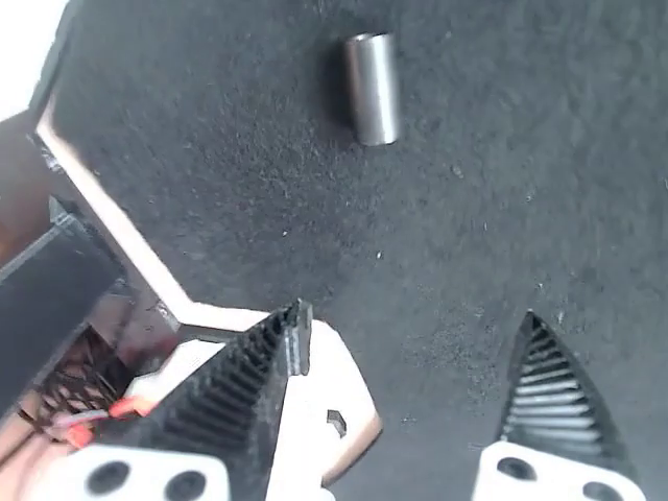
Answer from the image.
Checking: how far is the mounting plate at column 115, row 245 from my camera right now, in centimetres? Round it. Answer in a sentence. The mounting plate at column 115, row 245 appears at a camera distance of 21 centimetres.
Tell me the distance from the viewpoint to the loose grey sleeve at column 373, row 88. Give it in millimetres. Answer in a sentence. Relative to the camera, the loose grey sleeve at column 373, row 88 sits at a depth of 167 millimetres.
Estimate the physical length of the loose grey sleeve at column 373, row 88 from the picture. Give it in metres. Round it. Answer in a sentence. The estimated length of the loose grey sleeve at column 373, row 88 is 0.04 metres.
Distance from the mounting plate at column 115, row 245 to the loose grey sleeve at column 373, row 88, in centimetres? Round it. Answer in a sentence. The Euclidean distance from the loose grey sleeve at column 373, row 88 to the mounting plate at column 115, row 245 measures 13 centimetres.
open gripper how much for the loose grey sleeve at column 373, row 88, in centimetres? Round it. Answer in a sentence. The breadth of the loose grey sleeve at column 373, row 88 is about 2 centimetres.
